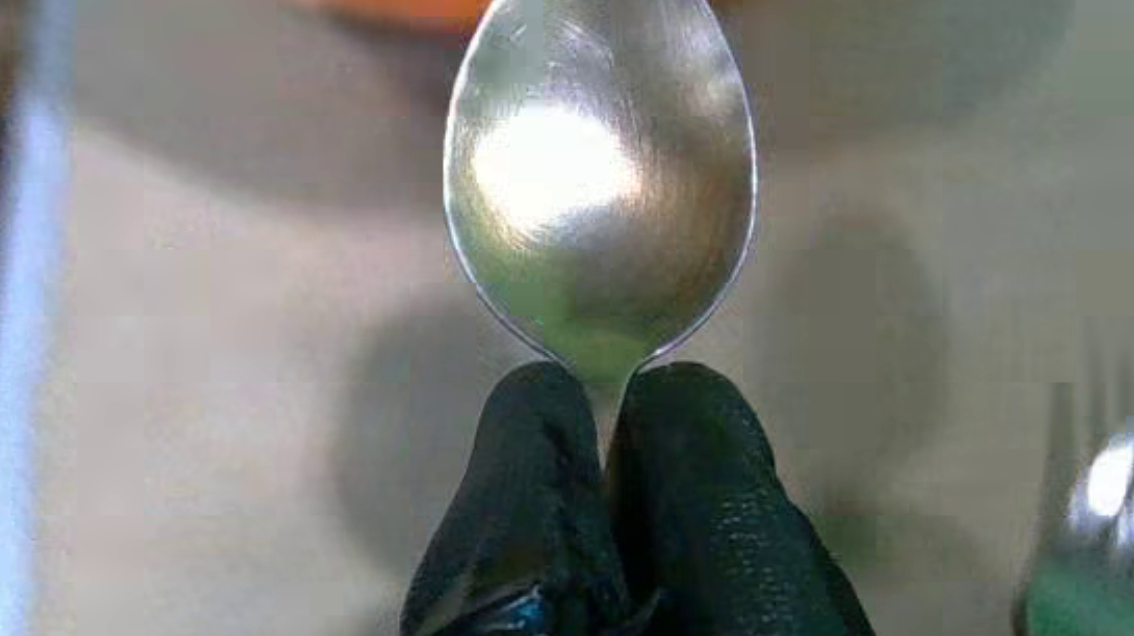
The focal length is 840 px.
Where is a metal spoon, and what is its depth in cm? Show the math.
Location: (600, 142)
Edge pixels: (484, 13), (721, 300)
Span in the image = √((721 - 484)² + (300 - 13)²) = 372 px
True span ≈ 4.8 cm
Distance from the camera = focal length × true span / span in the image = 840 × 4.8 / 372 = 10.8 cm
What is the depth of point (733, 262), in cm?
11.0
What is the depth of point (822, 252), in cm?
17.9
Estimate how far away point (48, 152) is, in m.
0.214
